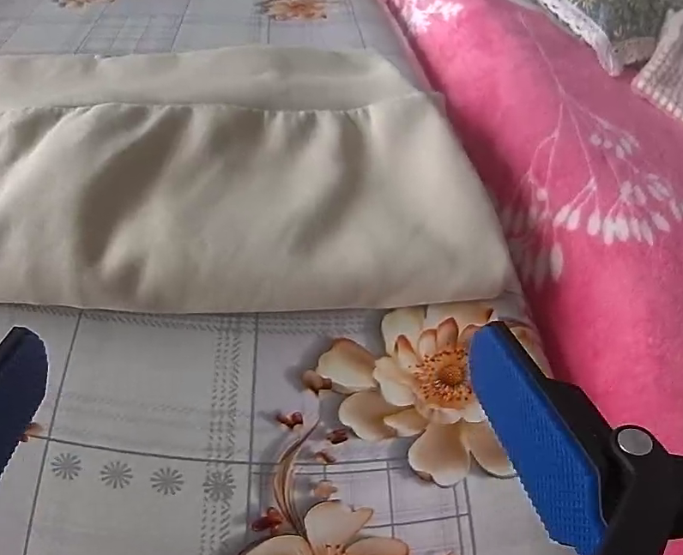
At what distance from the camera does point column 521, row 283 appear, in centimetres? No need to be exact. ~36 centimetres.
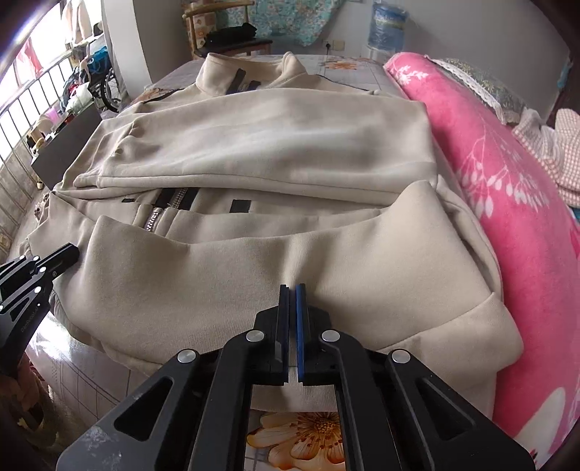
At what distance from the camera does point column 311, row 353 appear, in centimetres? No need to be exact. ~7 centimetres.
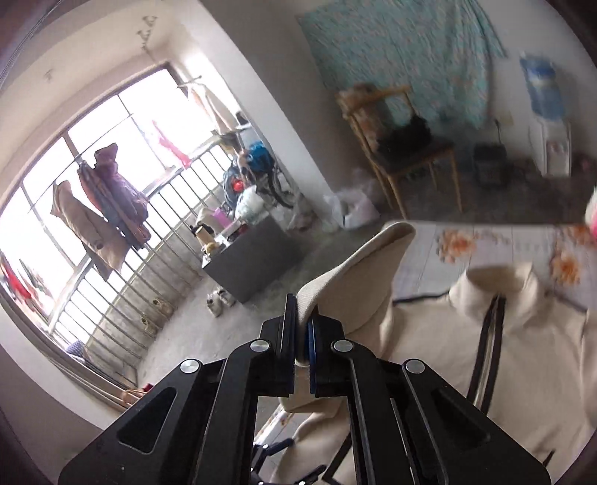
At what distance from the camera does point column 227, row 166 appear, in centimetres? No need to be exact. ~239 centimetres.
